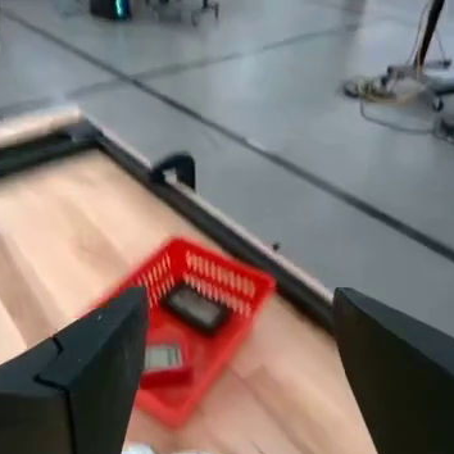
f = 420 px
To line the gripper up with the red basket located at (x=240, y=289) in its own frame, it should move 0.025 m right and 0.132 m down.
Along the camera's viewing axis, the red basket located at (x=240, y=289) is 0.391 m out.
